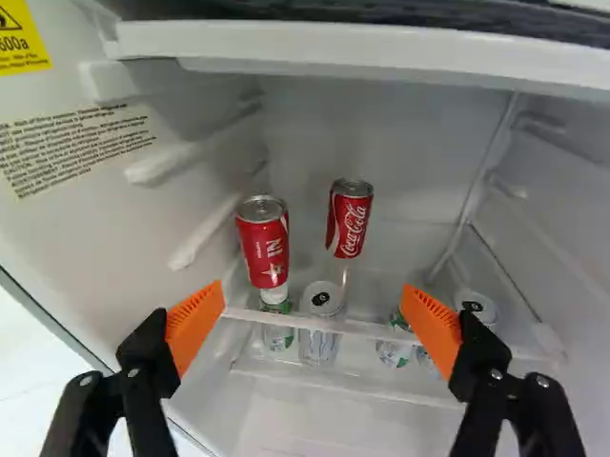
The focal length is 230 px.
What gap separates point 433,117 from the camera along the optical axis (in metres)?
0.346

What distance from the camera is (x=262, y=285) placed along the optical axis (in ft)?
0.915

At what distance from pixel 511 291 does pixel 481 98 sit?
277 mm

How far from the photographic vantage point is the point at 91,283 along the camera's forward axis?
136 millimetres

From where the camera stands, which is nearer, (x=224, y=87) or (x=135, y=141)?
(x=135, y=141)

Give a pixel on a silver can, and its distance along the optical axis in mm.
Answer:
[317, 348], 327 mm

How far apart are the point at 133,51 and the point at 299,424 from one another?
591mm

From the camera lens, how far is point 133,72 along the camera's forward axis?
5.53 inches

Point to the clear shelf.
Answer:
[357, 328]

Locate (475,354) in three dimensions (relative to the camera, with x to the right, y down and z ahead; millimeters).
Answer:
(77, 55, 108)

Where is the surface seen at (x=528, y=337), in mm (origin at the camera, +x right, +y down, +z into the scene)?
(249, 115, 260)

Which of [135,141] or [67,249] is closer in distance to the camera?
[67,249]

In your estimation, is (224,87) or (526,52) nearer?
(526,52)

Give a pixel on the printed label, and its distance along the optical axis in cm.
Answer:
(81,148), 12.0 cm

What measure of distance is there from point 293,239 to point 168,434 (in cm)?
44.3

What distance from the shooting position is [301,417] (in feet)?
1.532

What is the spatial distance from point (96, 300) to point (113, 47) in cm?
15.2

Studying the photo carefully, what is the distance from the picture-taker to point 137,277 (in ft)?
0.560

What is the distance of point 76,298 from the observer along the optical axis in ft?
0.424

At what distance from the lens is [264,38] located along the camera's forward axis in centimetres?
11.1
